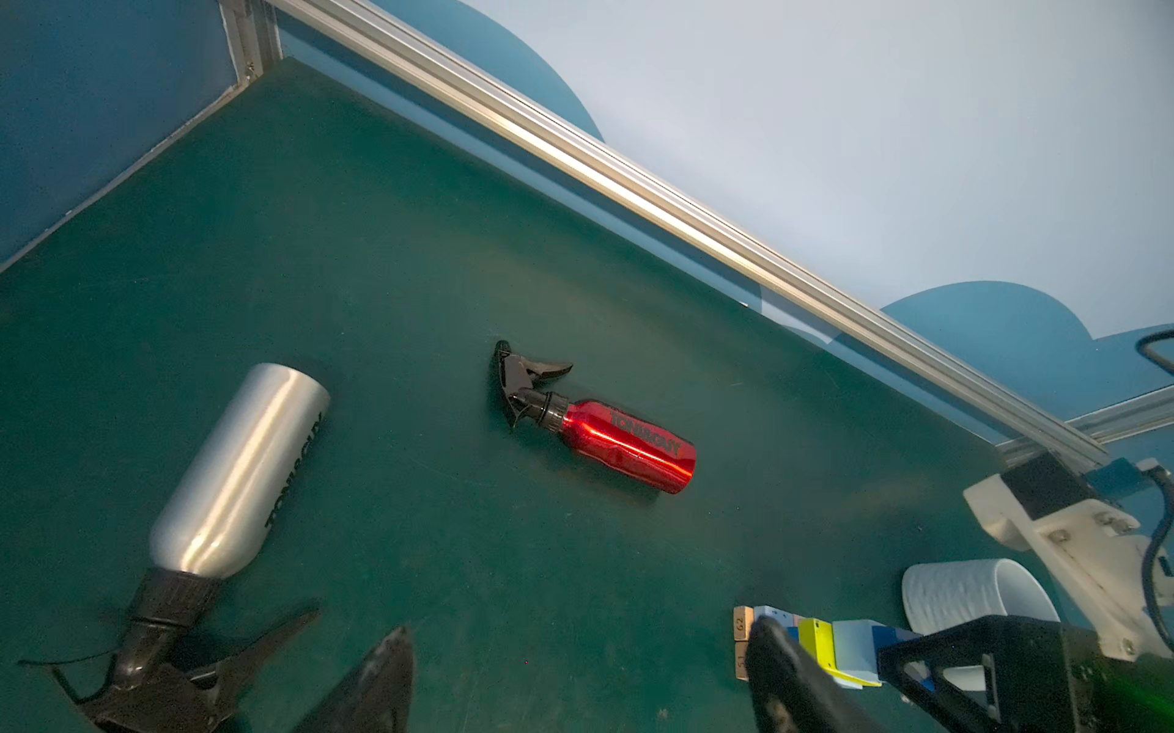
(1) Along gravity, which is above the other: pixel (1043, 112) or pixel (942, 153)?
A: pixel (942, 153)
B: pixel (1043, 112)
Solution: B
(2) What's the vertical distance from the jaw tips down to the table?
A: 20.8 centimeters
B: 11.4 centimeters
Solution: A
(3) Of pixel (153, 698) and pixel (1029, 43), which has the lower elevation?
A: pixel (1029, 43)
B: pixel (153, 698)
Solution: B
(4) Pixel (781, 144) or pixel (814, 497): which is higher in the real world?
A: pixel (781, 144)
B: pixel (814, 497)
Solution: A
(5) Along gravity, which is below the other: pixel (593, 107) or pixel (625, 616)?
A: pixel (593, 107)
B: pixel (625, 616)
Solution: B
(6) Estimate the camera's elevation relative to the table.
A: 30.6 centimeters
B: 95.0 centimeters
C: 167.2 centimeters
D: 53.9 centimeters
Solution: A
